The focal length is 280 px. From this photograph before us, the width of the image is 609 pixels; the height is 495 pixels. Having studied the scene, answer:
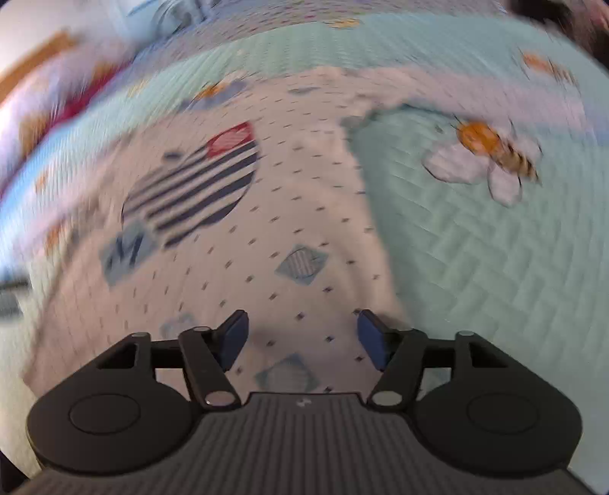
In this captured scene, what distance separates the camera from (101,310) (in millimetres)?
197

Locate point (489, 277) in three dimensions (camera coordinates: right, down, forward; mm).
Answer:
(107, 16, 143)

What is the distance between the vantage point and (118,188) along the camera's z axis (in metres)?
0.30

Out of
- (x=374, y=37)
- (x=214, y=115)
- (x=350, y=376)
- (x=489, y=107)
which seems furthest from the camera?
(x=374, y=37)

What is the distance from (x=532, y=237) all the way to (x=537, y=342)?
72mm

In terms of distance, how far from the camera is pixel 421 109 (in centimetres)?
23.8

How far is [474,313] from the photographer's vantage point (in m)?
0.13

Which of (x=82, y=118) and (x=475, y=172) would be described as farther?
(x=82, y=118)

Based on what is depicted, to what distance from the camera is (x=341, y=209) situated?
0.622 feet

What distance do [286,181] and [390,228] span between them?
0.09 m

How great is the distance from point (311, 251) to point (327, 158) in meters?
0.09

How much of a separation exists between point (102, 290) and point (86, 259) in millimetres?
67

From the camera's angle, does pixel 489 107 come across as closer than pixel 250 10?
Yes

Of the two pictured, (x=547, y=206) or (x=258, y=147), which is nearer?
(x=547, y=206)

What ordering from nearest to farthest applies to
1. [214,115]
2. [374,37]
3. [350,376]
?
1. [350,376]
2. [214,115]
3. [374,37]

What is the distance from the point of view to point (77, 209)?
0.31 metres

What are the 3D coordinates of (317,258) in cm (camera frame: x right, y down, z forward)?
(0.6, 0.5, 17.5)

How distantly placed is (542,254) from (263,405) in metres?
0.18

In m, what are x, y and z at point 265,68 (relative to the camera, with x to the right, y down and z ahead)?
(-0.068, -0.293, 0.390)

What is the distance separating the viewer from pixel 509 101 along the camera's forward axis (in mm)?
223

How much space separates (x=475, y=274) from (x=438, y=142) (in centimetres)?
12.2

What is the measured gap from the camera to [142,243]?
22.6 cm

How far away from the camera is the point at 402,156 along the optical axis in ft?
0.68
